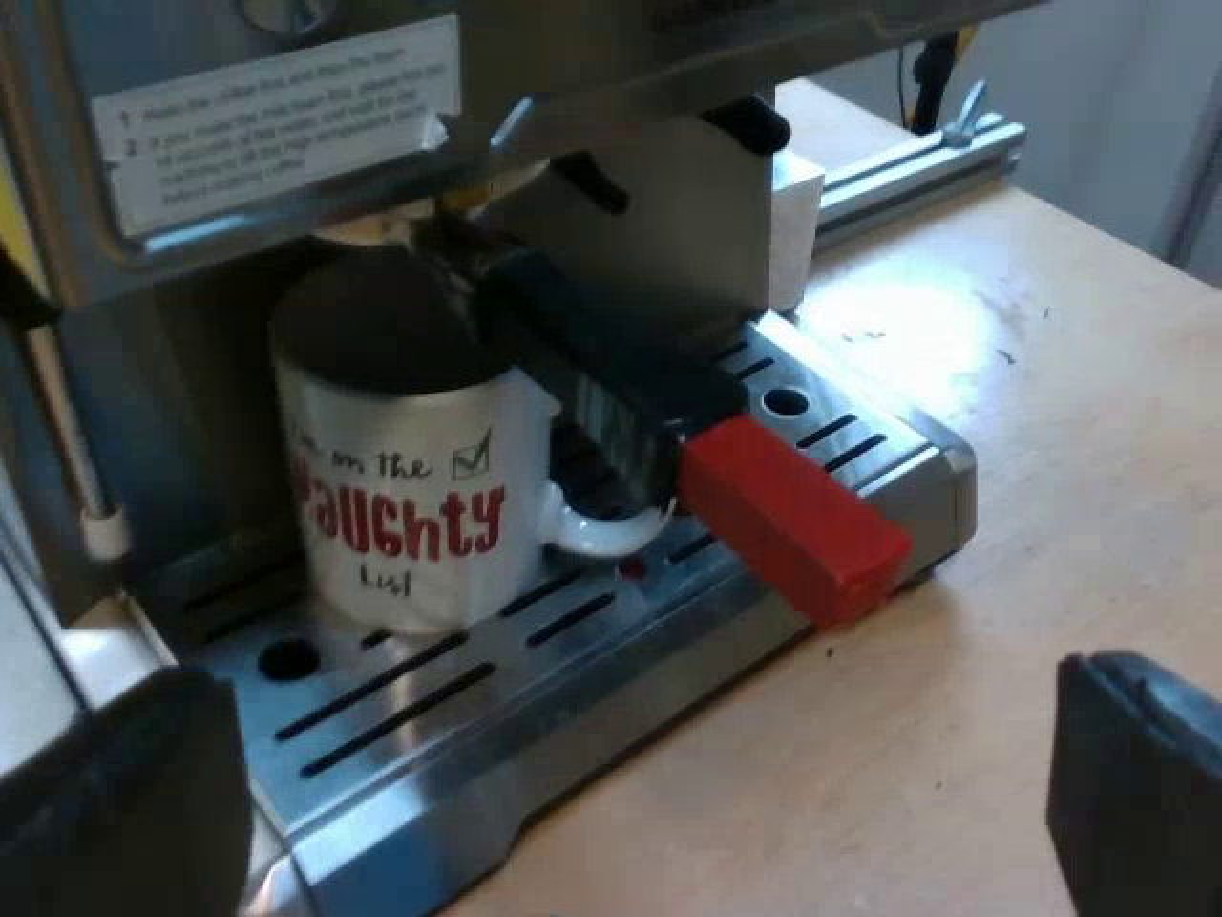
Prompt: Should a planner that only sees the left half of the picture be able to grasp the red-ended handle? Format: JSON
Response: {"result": "no"}

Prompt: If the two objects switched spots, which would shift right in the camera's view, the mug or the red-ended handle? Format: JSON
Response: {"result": "the mug"}

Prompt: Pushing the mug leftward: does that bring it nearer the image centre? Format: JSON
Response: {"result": "no"}

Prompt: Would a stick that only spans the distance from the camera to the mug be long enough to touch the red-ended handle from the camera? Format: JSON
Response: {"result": "yes"}

